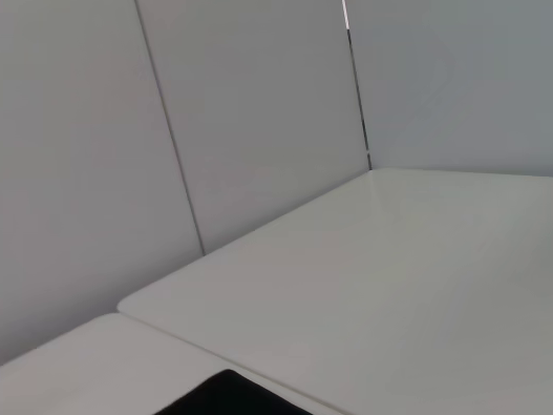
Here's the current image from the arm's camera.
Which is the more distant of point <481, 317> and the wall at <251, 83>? The wall at <251, 83>
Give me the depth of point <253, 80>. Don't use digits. Ninety-nine centimetres
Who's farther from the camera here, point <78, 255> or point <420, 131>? Point <420, 131>
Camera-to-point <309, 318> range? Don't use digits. Seventy centimetres
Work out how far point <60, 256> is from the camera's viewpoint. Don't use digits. Eighty-five centimetres
